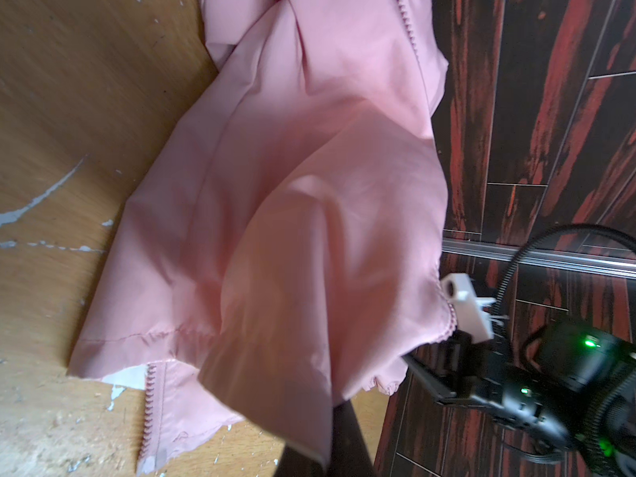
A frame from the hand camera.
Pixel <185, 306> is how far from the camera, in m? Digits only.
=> 0.158
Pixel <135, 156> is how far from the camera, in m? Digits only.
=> 0.148
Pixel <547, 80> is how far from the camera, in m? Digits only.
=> 0.405
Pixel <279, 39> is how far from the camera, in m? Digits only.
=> 0.172
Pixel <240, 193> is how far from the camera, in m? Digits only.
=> 0.170
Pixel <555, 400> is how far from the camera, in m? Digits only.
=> 0.252
